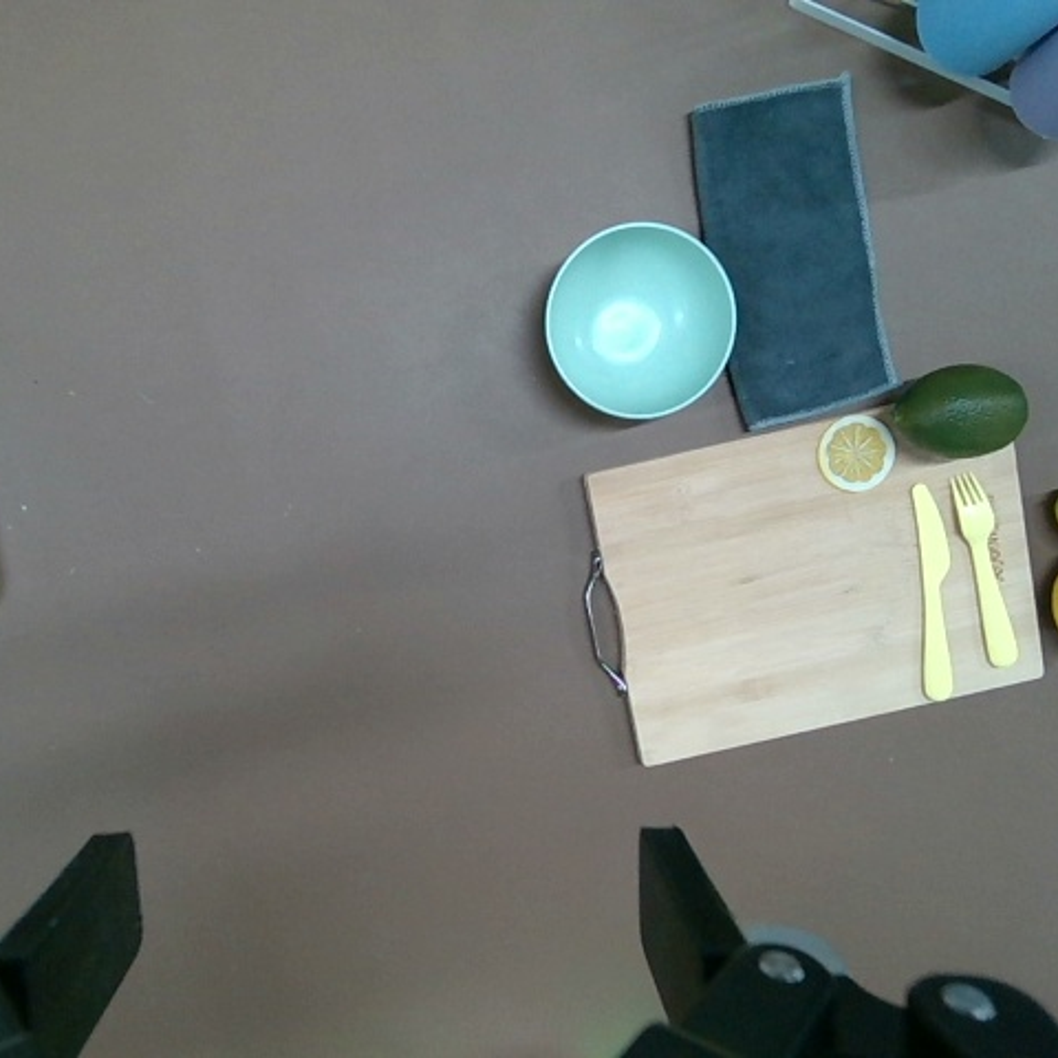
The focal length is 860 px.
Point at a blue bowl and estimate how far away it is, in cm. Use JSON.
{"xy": [642, 307], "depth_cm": 62.5}
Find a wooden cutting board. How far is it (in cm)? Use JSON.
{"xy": [768, 596], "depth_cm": 65.6}
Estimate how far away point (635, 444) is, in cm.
64.9
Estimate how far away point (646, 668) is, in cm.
66.0
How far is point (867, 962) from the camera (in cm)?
70.3
